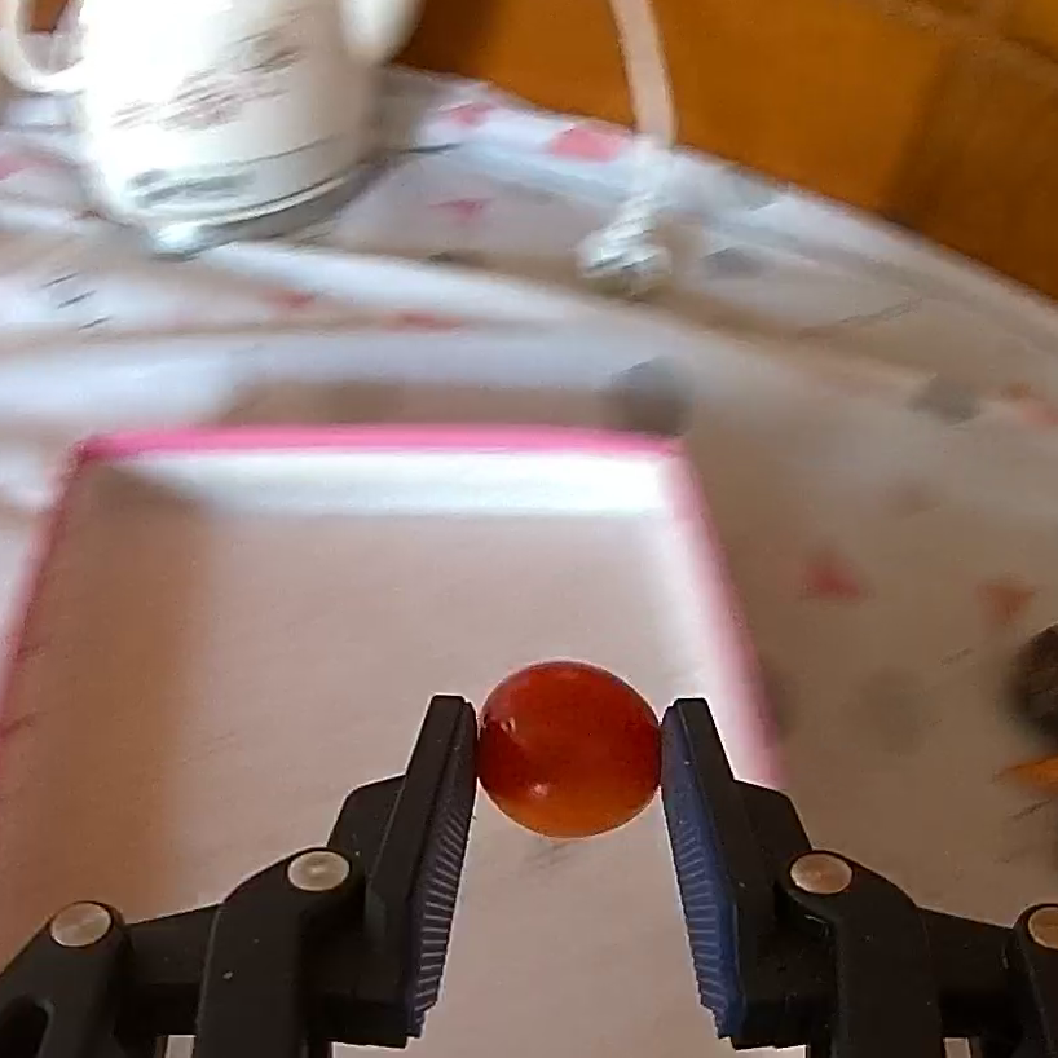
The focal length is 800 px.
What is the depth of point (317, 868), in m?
0.073
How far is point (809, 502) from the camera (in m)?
0.287
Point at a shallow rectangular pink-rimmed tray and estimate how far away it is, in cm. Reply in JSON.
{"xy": [243, 622], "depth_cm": 21.4}
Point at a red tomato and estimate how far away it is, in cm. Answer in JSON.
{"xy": [567, 744], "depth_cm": 11.0}
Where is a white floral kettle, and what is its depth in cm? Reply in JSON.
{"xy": [236, 32], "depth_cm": 26.6}
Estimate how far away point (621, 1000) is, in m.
0.165
